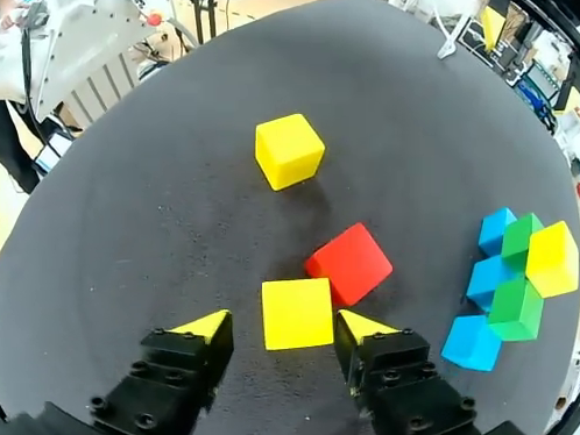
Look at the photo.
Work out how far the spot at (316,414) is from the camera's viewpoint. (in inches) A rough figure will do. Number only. 4
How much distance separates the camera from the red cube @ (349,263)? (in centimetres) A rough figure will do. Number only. 11
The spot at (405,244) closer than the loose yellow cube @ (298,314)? No.
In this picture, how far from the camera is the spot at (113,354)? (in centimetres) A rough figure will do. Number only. 10
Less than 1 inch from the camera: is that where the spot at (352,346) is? No.
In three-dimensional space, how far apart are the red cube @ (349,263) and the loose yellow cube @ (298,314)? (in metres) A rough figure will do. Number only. 0.03
